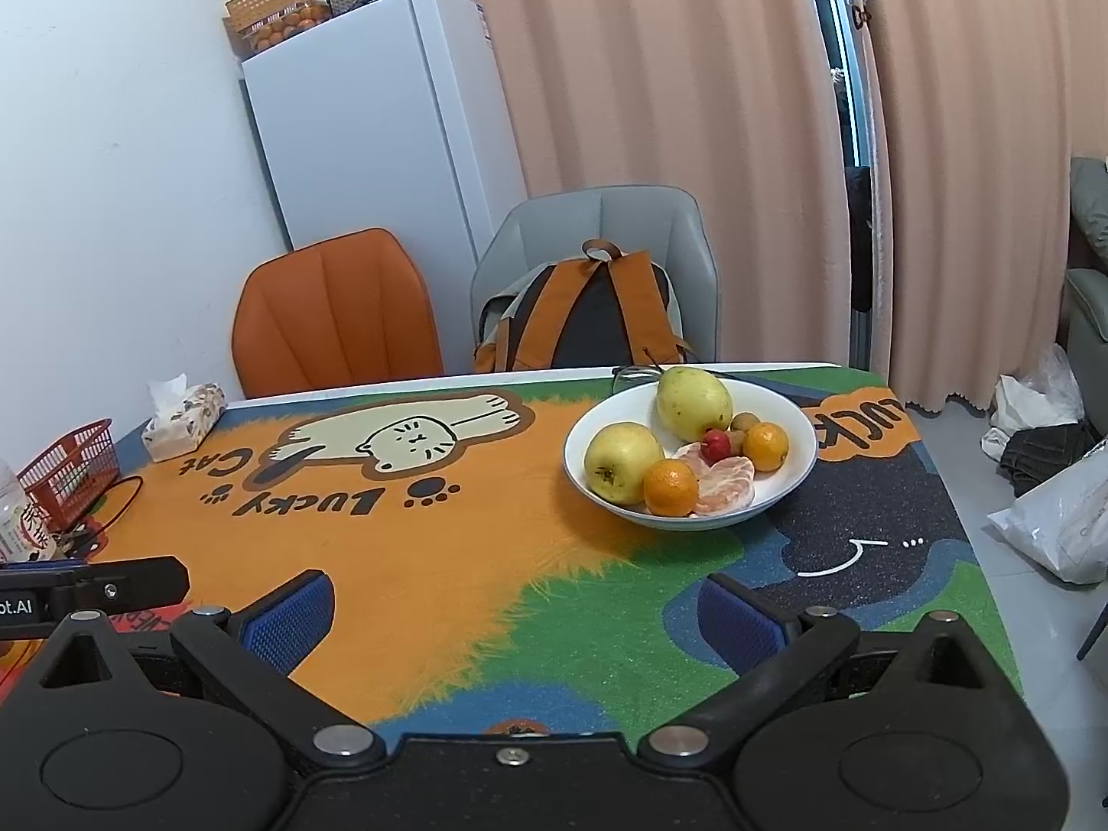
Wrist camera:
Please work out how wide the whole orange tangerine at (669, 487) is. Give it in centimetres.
Roughly 3.7 centimetres
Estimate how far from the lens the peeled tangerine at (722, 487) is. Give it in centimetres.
Roughly 38.5 centimetres
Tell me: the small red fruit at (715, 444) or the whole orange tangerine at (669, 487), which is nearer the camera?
The whole orange tangerine
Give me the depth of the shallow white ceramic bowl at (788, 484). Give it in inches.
Roughly 14.8 inches
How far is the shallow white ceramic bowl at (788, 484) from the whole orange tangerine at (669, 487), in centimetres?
Roughly 9.6 centimetres
